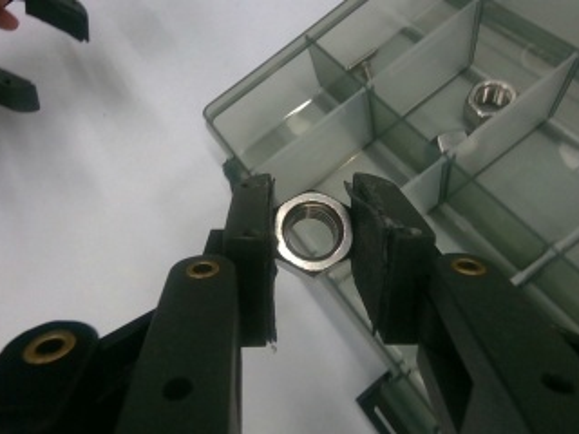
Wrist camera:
Compare the depth of the silver steel hex nut at column 313, row 232 and the spot at column 107, row 47; which is closer to the camera?
Answer:
silver steel hex nut at column 313, row 232
How far off is the spot at column 44, row 306 from whoever took this picture in cm?
Answer:
22.9
Is the spot at column 346, row 75 less than 10 centimeters from the camera?
Answer:
no
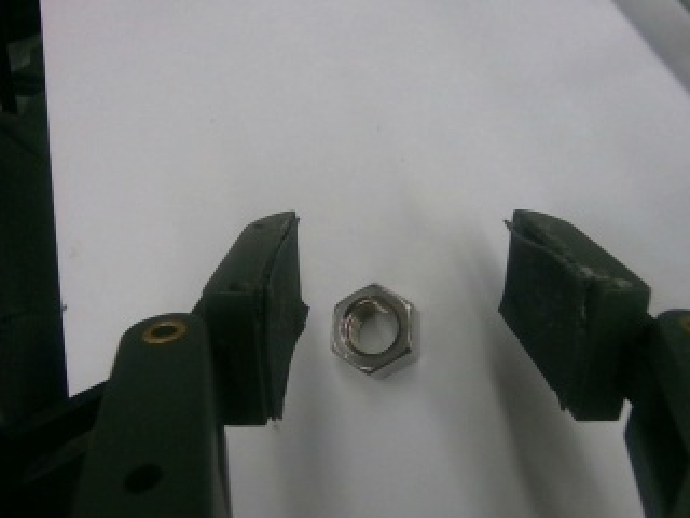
Compare the depth of the spot at column 294, row 331 and the spot at column 76, row 249; which is closer to the camera?
Answer:
spot at column 294, row 331
How far off is the steel nut at column 376, row 329 from whoever took this picture in cm?
Answer:
12.0
Is the spot at column 434, row 37 less than 10 centimeters from the camera?
Answer:
no
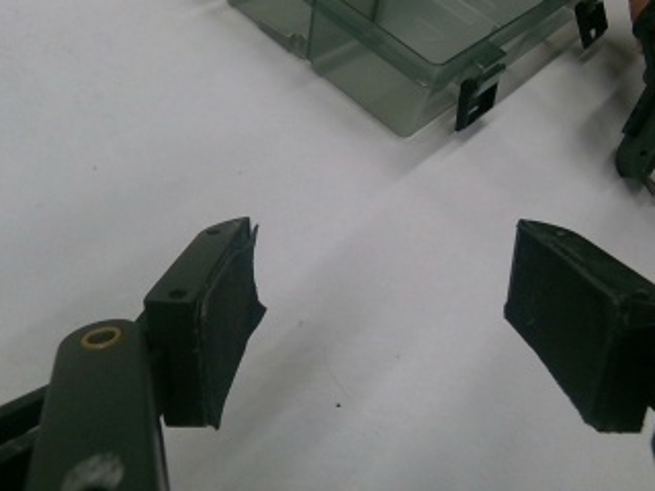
How far off is the spot at column 572, row 461 from whoever took this picture in cm?
Answer:
14.1
Is the spot at column 121, row 70 less than 9 centimeters from the camera?
Answer:
no
